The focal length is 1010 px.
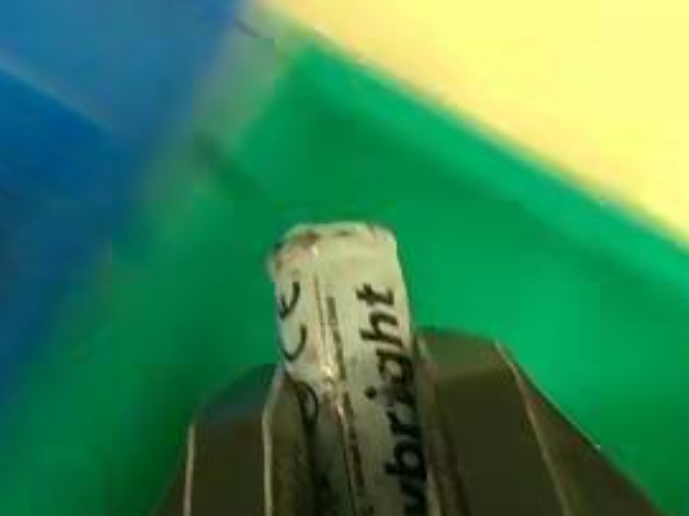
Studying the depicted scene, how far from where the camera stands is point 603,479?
71 mm

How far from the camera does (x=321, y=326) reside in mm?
97

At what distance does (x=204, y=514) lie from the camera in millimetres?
72

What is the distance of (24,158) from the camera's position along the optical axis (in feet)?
0.699

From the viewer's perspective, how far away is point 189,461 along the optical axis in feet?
0.260

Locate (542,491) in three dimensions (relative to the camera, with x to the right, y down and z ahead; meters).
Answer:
(0.013, 0.016, 0.068)

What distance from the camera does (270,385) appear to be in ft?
0.304

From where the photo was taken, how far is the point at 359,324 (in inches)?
3.82

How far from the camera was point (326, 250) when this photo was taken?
0.100 meters

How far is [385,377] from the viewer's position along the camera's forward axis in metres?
0.094
